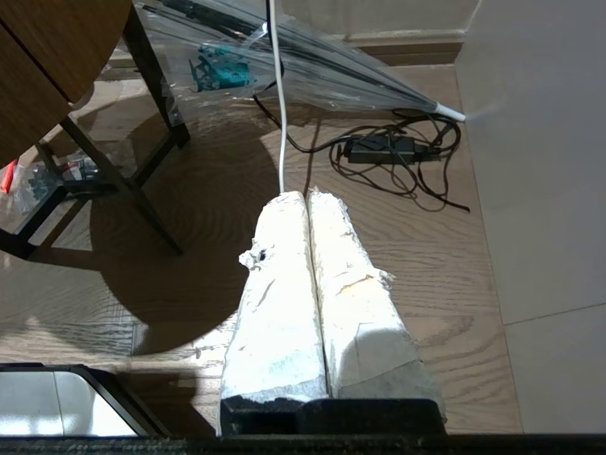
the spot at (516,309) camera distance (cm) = 60.4
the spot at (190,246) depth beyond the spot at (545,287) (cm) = 15.5
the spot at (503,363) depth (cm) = 62.8
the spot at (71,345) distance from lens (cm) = 63.2
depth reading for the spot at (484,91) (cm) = 67.9
